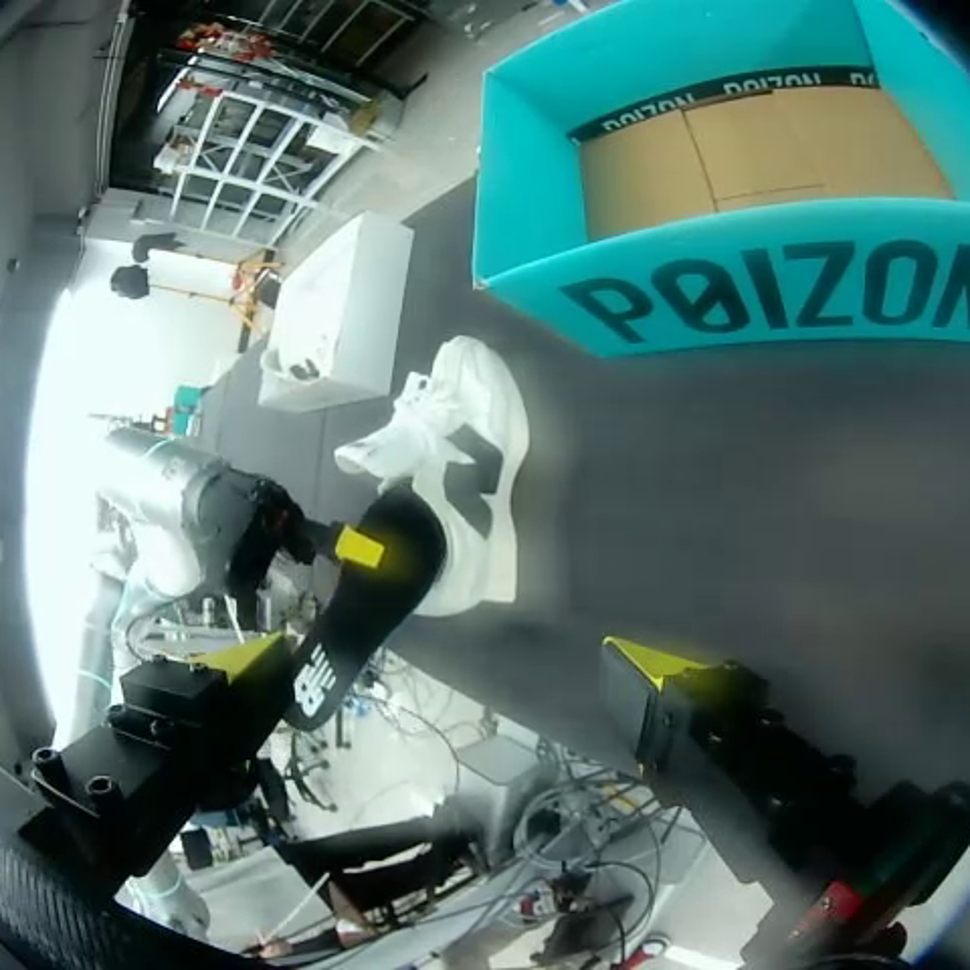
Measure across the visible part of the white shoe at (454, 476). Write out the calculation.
True size ≈ 23.7 cm
Endpoints: (406, 384), (516, 593)
Apparent size = √((516 - 406)² + (593 - 384)²) = 236 px
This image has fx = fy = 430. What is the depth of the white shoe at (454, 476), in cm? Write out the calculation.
Depth = focal length · true size / apparent size = 430 · 23.7 / 236 = 43.2 cm
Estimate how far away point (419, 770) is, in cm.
170.4
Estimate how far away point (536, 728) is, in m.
0.384
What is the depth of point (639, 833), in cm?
70.1
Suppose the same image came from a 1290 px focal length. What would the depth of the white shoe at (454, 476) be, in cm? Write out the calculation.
Depth = focal length · true size / apparent size = 1290 · 23.7 / 236 = 129.5 cm
